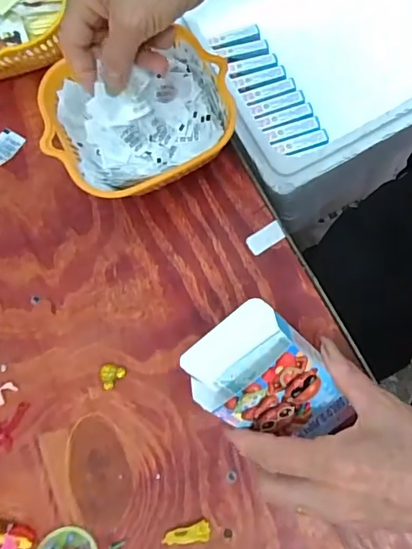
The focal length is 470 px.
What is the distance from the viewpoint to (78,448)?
1.338 ft

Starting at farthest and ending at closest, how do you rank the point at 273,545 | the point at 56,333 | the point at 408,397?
the point at 408,397
the point at 56,333
the point at 273,545

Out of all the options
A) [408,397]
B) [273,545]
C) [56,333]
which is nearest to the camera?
[273,545]

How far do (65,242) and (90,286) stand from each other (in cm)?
4.4

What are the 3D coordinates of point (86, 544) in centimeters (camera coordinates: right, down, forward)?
(-7.5, 18.4, 39.5)

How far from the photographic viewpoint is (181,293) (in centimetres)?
41.1

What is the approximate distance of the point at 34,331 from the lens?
43.2cm

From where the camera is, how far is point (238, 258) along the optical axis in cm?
40.7

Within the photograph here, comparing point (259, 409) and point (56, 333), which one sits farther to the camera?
point (56, 333)

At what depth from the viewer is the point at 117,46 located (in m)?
0.34

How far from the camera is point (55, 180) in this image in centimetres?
45.1

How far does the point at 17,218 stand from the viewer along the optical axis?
452 mm

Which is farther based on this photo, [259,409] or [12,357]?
[12,357]

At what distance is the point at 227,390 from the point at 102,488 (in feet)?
0.45

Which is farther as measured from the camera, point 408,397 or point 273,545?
point 408,397

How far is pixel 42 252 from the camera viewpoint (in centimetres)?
44.1

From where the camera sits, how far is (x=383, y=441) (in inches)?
10.82

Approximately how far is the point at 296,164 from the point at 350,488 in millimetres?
326

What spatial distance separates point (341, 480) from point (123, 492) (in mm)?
184

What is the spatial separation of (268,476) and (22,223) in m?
0.29

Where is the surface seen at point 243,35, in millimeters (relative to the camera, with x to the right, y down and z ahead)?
(57, -365, 679)

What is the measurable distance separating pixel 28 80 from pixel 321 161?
0.29m

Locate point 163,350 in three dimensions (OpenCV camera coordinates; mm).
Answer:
(-28, 55, 406)
